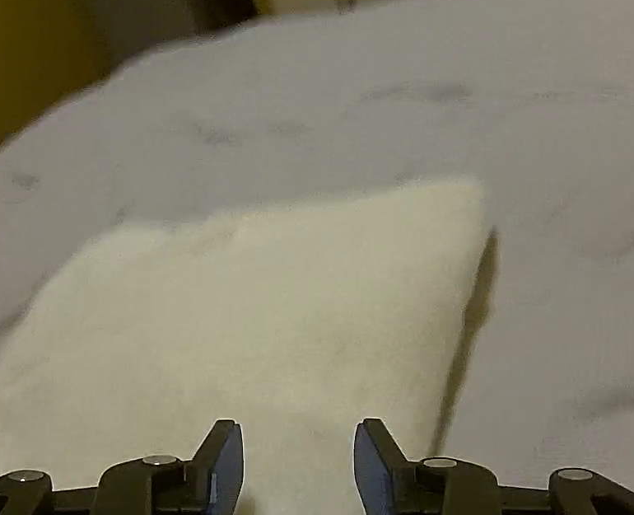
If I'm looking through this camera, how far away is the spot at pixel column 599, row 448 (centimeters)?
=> 23.5 cm
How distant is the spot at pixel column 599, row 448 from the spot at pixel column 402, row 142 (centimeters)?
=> 38.4 cm
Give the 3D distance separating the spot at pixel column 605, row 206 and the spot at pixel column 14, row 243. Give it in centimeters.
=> 58.8 cm
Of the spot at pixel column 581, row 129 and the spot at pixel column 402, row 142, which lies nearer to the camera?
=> The spot at pixel column 581, row 129
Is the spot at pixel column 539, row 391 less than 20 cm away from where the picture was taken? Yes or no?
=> No
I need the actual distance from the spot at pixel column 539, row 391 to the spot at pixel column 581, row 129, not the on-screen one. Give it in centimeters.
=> 30.2 cm
